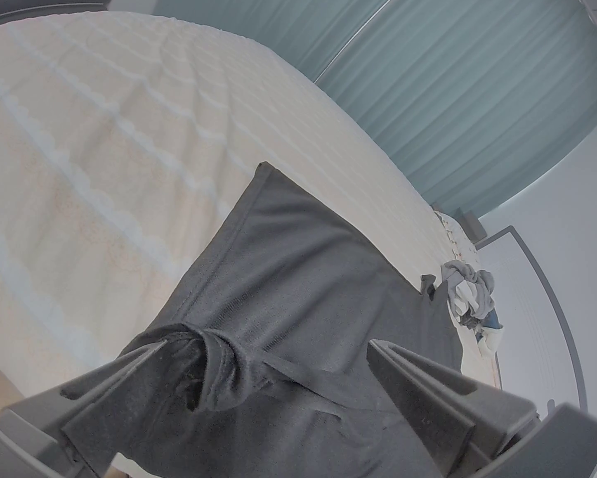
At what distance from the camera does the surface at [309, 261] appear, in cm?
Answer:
about 22.4 cm
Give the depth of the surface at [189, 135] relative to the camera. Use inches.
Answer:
about 8.0 in
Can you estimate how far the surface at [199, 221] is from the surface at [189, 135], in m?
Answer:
about 0.116 m
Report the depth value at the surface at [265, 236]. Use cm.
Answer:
about 20.0 cm
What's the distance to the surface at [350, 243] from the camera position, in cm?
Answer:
about 30.0 cm
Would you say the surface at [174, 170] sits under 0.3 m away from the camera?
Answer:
yes
